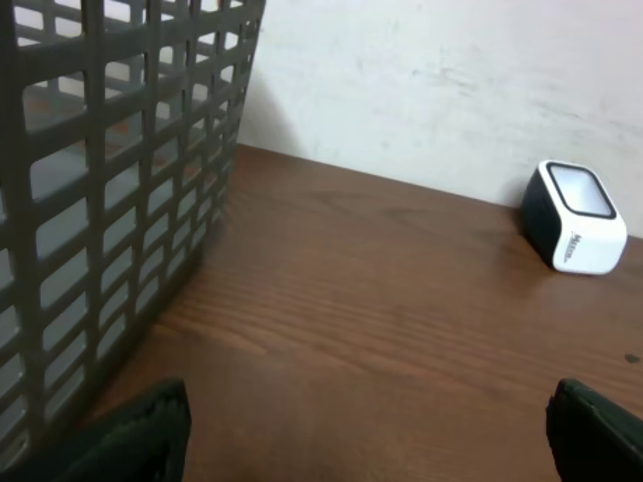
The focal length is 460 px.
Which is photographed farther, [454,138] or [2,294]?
[454,138]

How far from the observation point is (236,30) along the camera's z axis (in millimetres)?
285

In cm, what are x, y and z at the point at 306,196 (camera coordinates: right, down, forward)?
(-1.6, -5.1, 53.1)

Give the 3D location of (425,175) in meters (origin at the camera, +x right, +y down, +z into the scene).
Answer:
(0.142, -0.089, 0.611)

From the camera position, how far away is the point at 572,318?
421mm

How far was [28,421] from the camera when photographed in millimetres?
194

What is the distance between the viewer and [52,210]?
0.16 meters

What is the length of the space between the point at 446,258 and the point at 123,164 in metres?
0.35

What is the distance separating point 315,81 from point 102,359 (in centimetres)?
42.6

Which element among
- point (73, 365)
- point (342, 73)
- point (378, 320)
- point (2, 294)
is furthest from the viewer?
point (342, 73)

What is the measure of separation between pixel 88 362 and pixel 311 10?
45.3 cm

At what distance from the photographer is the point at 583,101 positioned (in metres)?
0.53

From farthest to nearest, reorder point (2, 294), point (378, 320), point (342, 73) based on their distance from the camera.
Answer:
point (342, 73)
point (378, 320)
point (2, 294)

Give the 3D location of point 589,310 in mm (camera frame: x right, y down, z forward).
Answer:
(272, 71, 437)

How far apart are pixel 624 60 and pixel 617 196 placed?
0.18 meters

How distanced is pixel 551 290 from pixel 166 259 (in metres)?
0.38

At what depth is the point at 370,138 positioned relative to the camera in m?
0.60

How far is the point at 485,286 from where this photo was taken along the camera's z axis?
44.2 cm

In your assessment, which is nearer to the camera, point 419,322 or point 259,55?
point 419,322

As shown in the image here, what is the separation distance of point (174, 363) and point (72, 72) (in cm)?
20.9

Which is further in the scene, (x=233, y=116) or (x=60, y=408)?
(x=233, y=116)

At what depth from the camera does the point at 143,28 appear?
17.9 cm

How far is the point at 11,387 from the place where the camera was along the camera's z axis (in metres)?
0.17
